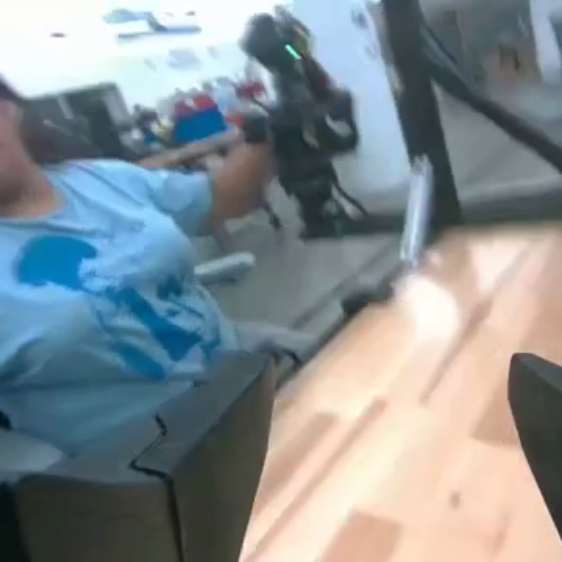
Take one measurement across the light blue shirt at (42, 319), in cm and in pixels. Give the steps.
Actual size ~ 32.3 cm
Edge pixels: (26, 221), (64, 450)
Size in the image = sqrt((64 - 26)**2 + (450 - 221)**2) = 232 px
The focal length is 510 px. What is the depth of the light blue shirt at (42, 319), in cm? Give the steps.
Depth = focal length * actual size / size in the image = 510 * 32.3 / 232 = 71.0 cm
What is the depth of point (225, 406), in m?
0.08
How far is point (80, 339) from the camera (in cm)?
66.7
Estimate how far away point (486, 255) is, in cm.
61.4
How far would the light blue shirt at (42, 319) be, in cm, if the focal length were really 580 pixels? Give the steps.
Depth = focal length * actual size / size in the image = 580 * 32.3 / 232 = 80.8 cm
